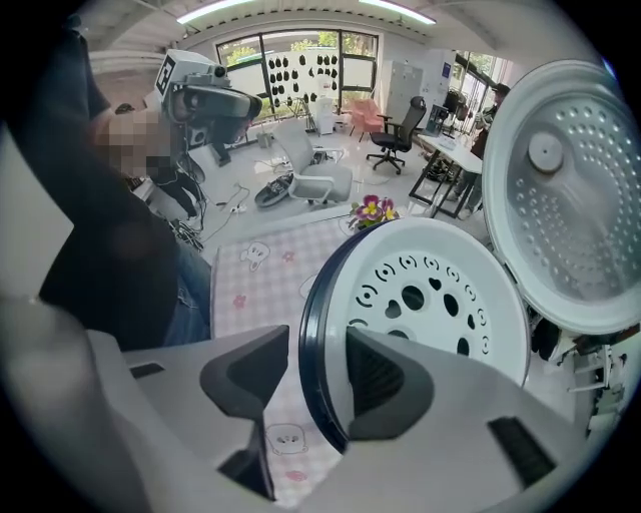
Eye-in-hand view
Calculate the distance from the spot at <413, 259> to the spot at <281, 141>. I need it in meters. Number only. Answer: 1.082
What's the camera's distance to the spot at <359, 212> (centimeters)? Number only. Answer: 30.7
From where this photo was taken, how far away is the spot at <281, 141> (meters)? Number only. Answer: 0.852
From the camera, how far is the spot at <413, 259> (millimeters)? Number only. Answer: 155
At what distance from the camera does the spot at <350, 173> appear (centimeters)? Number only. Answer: 122.0
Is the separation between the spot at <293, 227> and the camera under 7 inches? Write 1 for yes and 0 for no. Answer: 0
